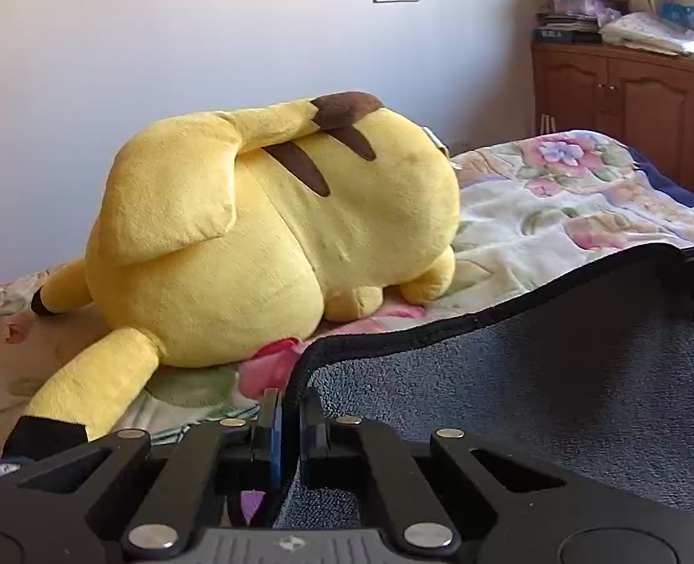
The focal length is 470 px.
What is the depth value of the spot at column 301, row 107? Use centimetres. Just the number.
42.2
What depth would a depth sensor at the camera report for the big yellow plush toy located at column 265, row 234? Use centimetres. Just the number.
39.9
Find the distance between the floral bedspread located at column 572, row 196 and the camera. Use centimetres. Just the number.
69.4
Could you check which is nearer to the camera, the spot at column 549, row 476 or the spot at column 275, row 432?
spot at column 549, row 476
